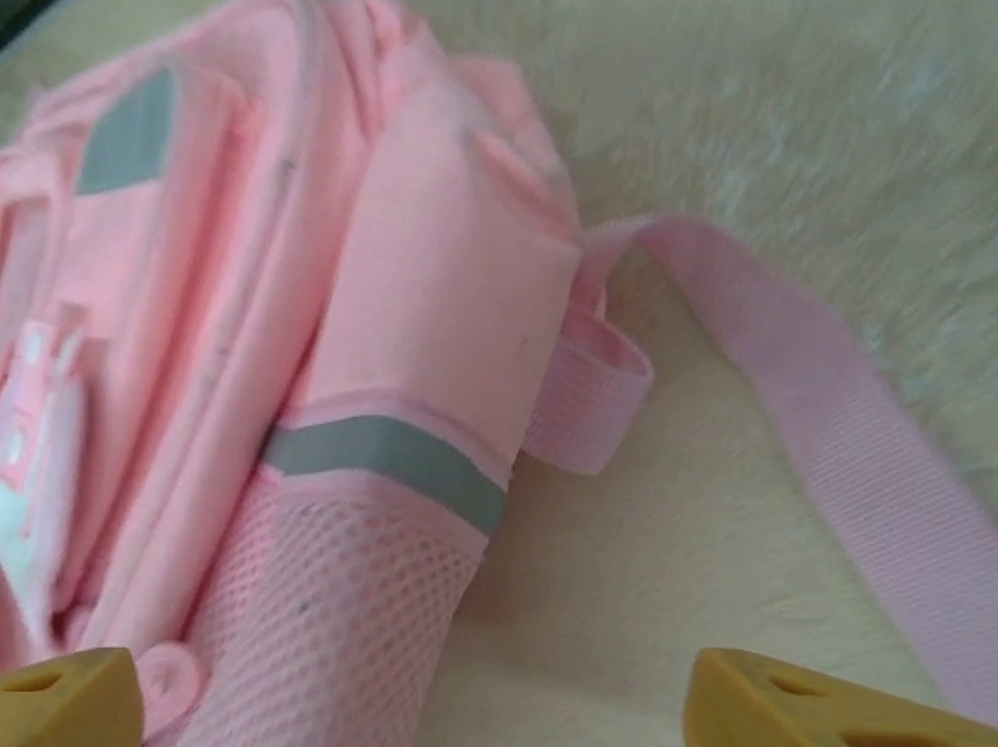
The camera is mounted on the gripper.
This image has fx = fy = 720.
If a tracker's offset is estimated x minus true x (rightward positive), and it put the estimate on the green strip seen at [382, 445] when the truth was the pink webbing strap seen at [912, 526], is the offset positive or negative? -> Negative.
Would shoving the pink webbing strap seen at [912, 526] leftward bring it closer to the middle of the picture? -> Yes.
